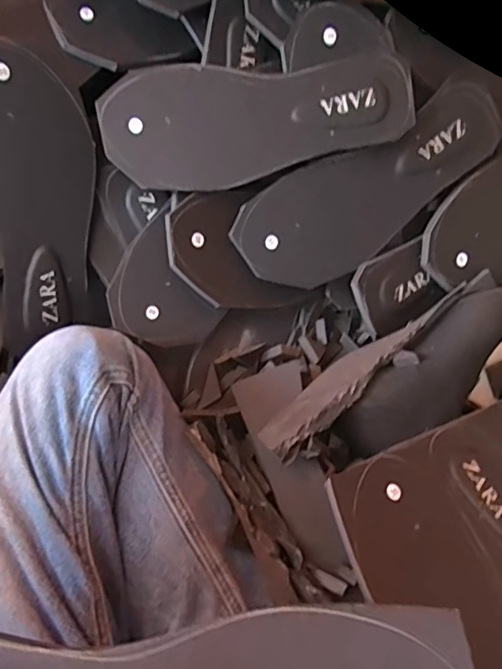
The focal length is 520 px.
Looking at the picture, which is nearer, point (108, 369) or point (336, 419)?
point (108, 369)

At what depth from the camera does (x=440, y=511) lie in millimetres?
381

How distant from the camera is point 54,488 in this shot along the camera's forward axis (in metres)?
0.36

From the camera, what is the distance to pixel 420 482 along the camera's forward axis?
388mm

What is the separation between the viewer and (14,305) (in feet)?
1.49

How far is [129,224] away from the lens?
0.47m

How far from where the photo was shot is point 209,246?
44.7 cm

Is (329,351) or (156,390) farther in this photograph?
(329,351)

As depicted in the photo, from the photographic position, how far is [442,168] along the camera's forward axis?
0.47 m

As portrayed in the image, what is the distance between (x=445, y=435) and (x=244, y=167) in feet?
0.91

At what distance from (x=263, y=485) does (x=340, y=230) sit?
0.23 meters

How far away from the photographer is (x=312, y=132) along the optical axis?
0.44 m

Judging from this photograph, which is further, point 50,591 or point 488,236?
point 488,236

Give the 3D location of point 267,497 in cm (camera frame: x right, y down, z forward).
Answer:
(1.4, 13.6, 43.3)

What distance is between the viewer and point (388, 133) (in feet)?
1.45

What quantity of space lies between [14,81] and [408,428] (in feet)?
1.38

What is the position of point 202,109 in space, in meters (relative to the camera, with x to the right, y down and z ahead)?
(-0.040, -0.185, 0.429)

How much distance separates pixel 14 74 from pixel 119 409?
0.27m

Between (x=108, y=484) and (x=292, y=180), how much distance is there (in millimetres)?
285

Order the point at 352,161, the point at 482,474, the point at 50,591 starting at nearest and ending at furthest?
1. the point at 50,591
2. the point at 482,474
3. the point at 352,161

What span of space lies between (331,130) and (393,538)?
323mm

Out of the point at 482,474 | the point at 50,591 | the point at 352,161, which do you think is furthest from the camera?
the point at 352,161

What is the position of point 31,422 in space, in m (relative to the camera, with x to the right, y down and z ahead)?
(-0.153, 0.062, 0.364)
